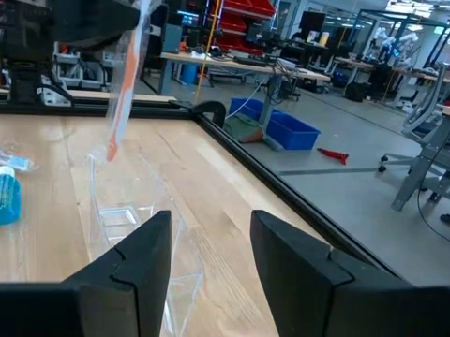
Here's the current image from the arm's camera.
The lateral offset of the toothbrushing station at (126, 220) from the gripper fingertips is 3.1 in left.
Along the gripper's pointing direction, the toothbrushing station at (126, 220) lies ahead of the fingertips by 8.8 in.
